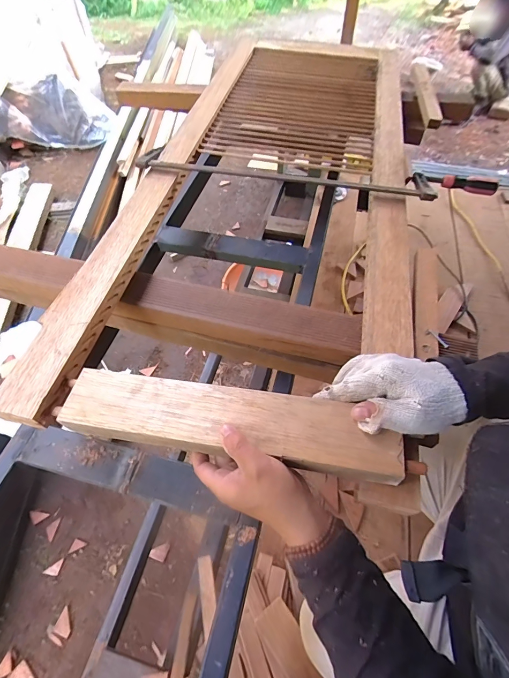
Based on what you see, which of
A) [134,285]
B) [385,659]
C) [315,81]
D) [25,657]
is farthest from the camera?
[25,657]

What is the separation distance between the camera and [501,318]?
107.8cm

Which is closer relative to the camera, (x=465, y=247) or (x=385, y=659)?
(x=385, y=659)

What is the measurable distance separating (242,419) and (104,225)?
2.213 meters

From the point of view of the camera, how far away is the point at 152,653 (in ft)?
3.930

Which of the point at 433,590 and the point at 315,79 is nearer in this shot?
the point at 433,590

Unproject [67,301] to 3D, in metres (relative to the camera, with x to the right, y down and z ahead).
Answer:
(-0.264, -0.053, 0.480)

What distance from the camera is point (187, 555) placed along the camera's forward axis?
1367 mm

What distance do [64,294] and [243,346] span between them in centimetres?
27.5

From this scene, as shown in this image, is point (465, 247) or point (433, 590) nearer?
point (433, 590)

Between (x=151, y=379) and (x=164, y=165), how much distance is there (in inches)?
17.80

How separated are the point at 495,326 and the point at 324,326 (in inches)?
33.17

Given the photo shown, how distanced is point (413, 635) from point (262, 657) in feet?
1.434

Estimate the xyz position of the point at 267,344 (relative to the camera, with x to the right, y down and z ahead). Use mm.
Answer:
(21, 9, 533)

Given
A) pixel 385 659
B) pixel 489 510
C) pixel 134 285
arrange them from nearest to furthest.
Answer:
pixel 489 510 → pixel 385 659 → pixel 134 285

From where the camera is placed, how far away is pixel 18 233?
2.169m

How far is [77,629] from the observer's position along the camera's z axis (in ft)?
4.073

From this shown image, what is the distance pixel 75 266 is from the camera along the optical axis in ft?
1.942

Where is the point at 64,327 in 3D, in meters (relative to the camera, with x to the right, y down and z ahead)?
(-0.255, -0.015, 0.456)

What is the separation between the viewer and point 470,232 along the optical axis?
1.322m

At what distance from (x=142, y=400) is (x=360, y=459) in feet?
0.811

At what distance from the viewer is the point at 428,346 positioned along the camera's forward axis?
1.521 ft

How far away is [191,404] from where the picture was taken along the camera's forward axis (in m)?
0.388
